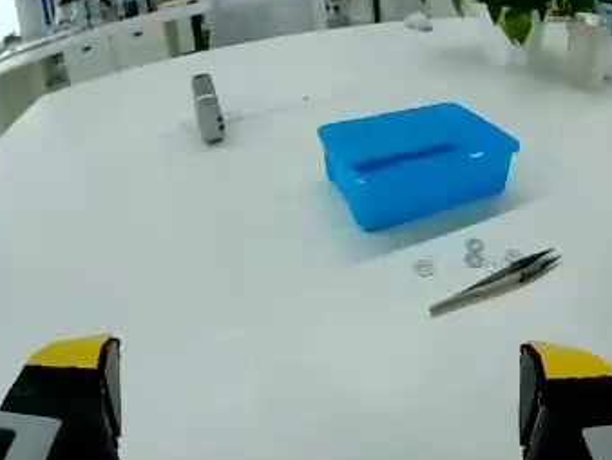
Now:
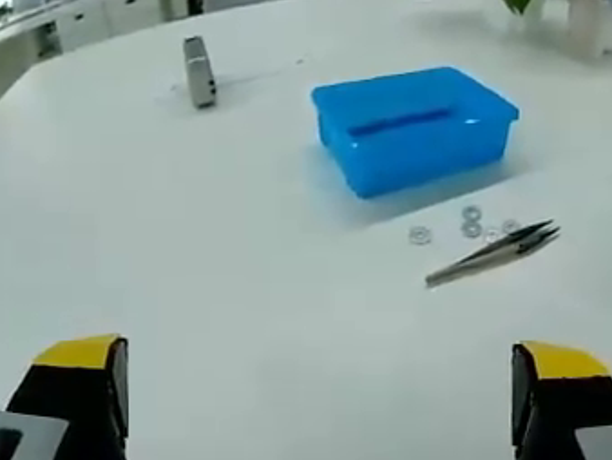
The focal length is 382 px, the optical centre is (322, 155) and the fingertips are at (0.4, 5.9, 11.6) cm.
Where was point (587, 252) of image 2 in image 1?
[590, 280]
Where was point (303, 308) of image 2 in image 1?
[309, 338]
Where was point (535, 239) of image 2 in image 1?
[536, 268]
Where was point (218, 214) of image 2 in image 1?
[226, 248]
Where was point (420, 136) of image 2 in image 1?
[425, 171]
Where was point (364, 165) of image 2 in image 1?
[370, 200]
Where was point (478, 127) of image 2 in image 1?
[481, 161]
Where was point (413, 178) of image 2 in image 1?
[417, 211]
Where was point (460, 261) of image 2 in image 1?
[463, 291]
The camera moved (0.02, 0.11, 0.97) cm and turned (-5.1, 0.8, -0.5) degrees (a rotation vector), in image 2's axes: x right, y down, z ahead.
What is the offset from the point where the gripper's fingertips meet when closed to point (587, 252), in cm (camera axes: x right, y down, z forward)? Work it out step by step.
Same point in image 1: (590, 280)
Lens distortion: too large to triangulate
Depth ≈ 23.9 cm
Right of the camera ≈ 20.6 cm
Down from the camera ≈ 7.6 cm
From the fingertips = (right, down, depth) − fingertips = (20.6, 7.6, 23.9) − (0.4, 5.9, 11.6) = (20.2, 1.7, 12.3) cm
Would the fingertips close on that exact spot? no
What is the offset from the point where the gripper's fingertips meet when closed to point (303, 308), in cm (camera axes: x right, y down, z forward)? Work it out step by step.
Same point in image 1: (309, 338)
Lens distortion: too large to triangulate
Depth ≈ 23.2 cm
Right of the camera ≈ -1.2 cm
Down from the camera ≈ 9.9 cm
From the fingertips = (right, down, depth) − fingertips = (-1.2, 9.9, 23.2) − (0.4, 5.9, 11.6) = (-1.6, 4.0, 11.6) cm
Would the fingertips close on that exact spot? no
